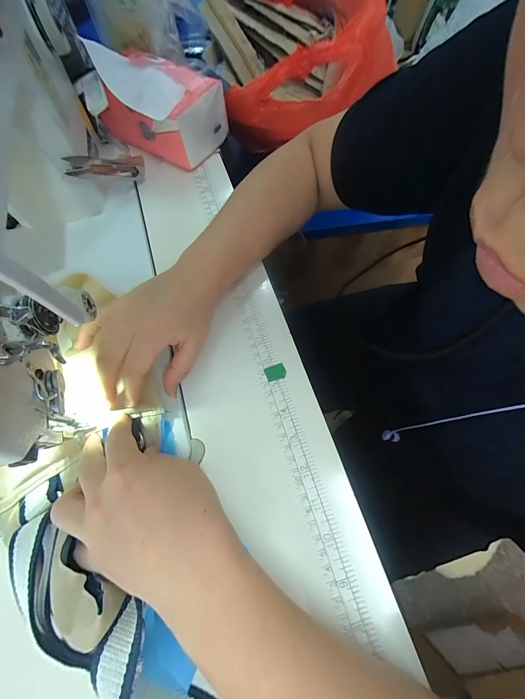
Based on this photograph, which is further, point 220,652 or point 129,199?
point 129,199

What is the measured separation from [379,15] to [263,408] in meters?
0.520

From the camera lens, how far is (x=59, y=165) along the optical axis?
11.04 inches

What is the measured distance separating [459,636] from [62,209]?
118.7 centimetres

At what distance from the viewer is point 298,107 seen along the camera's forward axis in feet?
1.249

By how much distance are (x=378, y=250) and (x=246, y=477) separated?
0.579 m

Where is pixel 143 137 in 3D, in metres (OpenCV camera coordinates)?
(-0.156, -0.277, 0.361)

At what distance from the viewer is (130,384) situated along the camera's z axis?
22.3 cm

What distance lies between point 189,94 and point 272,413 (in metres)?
0.357

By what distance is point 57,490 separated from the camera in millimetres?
217

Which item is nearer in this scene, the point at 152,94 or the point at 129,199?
the point at 152,94

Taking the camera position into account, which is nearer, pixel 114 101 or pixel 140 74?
pixel 140 74

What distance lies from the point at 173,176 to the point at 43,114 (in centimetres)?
14.6

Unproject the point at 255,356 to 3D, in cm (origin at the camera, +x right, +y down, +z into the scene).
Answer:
(-0.7, 0.7, 27.1)

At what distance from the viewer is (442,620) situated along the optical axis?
2.447ft

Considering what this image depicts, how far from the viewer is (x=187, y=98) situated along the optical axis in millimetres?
304

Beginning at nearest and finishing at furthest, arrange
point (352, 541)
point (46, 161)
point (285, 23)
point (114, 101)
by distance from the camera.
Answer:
point (352, 541) → point (46, 161) → point (114, 101) → point (285, 23)

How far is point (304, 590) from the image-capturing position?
0.663 ft

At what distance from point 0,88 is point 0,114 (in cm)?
2.0

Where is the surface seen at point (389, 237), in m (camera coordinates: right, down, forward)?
(0.275, -0.243, 0.595)

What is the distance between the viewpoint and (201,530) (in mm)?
154

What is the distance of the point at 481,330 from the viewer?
8.65 inches

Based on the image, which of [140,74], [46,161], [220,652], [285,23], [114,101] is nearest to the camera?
[220,652]
